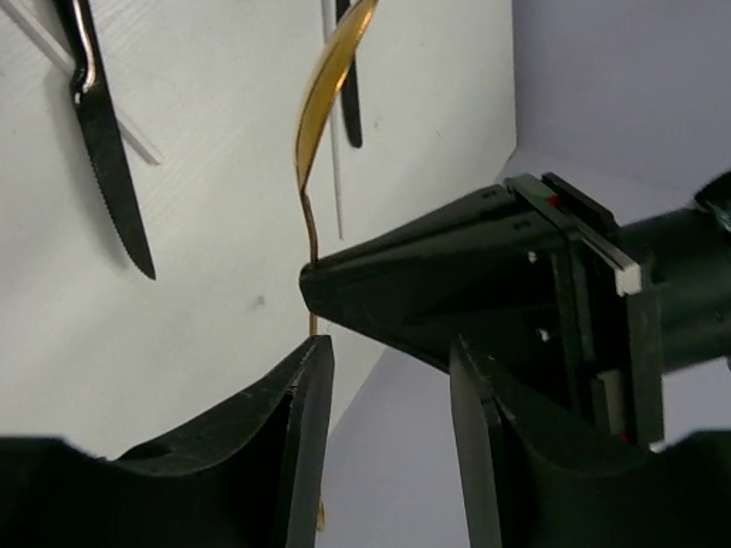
| range to the surface at (34, 81) | 26 cm |
| the surface at (574, 366) observed depth | 17 cm |
| measured depth of the surface at (29, 405) | 31 cm |
| the surface at (371, 56) camera distance | 46 cm |
| line length the surface at (574, 366) to the surface at (105, 296) | 27 cm |
